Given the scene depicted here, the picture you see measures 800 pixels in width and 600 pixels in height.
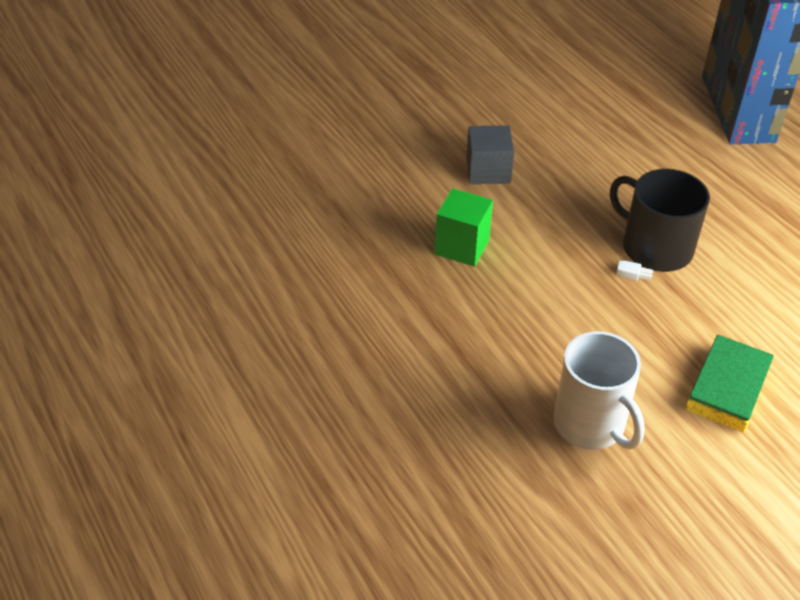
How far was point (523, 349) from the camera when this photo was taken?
1.249 meters

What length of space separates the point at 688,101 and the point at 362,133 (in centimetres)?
46.8

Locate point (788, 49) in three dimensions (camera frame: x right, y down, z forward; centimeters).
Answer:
(49.0, -31.6, 139.1)

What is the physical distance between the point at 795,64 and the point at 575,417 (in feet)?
1.973

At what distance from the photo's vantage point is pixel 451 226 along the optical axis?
1.306 meters

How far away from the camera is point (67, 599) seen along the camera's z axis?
3.396ft

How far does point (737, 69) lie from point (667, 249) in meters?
0.317

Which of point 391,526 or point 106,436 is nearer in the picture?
point 391,526

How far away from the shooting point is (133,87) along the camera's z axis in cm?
157.7

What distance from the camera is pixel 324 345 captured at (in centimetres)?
125.1

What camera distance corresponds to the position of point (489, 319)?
4.200ft

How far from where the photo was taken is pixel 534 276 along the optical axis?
132.8 cm

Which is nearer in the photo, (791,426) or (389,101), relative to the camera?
(791,426)

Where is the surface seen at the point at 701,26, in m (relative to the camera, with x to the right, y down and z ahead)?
(0.464, -0.421, 1.696)

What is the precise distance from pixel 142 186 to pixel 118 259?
134 millimetres

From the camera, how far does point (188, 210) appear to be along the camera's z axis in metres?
1.402

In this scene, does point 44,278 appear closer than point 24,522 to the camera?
No
